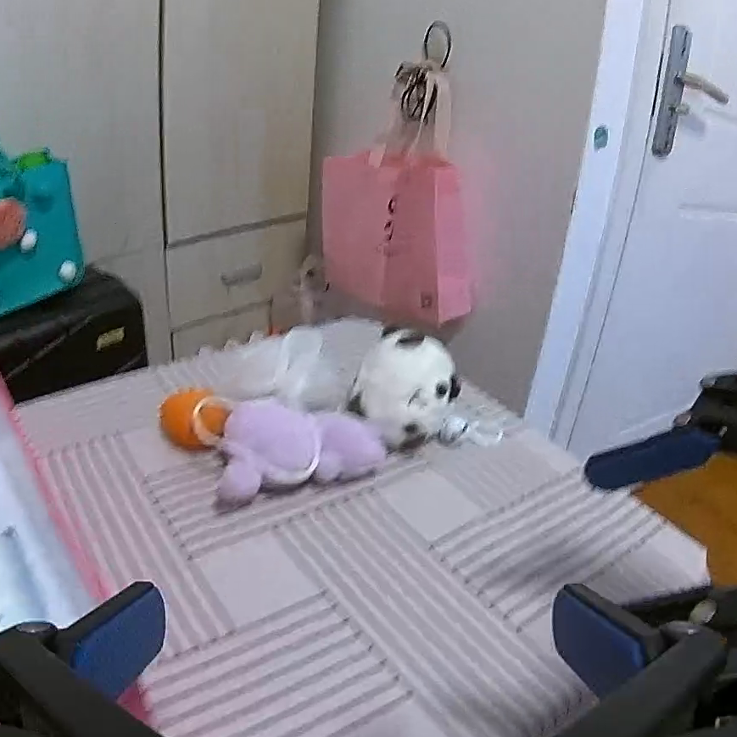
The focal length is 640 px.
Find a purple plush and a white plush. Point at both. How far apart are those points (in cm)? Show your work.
Purple plush: at (273, 444), depth: about 38.6 cm
White plush: at (405, 387), depth: about 41.5 cm
Difference in the image plane: about 9.1 cm
Depth difference = 41.5 - 38.6 = 2.9 cm
Total distance = sqrt(difference in the image plane^2 + depth difference^2) = sqrt(9.1^2 + 2.9^2) = 9.6 cm
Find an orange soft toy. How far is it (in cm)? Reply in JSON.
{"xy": [179, 410], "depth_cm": 41.6}
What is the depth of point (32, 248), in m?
0.812
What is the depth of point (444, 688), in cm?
29.4
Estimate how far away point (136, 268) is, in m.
1.136
